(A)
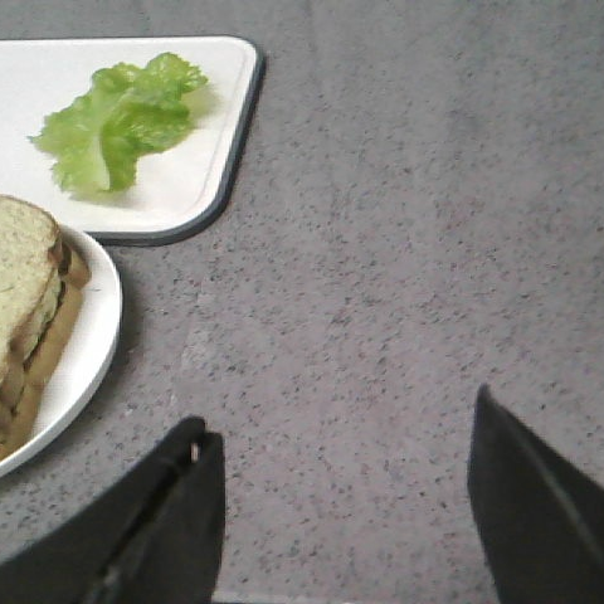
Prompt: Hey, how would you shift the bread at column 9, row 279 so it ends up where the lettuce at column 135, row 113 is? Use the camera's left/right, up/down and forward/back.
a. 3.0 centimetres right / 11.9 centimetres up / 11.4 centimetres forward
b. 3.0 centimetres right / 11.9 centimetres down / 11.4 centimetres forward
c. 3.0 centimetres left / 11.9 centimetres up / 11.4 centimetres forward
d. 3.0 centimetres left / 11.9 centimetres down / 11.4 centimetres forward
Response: a

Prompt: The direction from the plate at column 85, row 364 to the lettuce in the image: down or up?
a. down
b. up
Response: b

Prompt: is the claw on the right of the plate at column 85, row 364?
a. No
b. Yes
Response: b

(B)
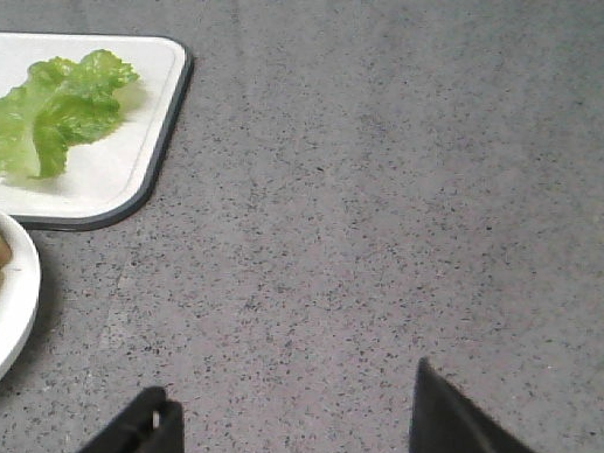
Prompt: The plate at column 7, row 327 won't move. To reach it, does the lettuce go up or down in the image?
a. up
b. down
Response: b

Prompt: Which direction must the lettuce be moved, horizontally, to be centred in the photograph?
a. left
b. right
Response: b

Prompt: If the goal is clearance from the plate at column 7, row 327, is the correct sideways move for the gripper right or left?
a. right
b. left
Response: a

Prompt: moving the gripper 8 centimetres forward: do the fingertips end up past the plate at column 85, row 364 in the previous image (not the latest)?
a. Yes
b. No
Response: b

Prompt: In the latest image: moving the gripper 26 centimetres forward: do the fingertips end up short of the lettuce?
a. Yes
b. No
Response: a

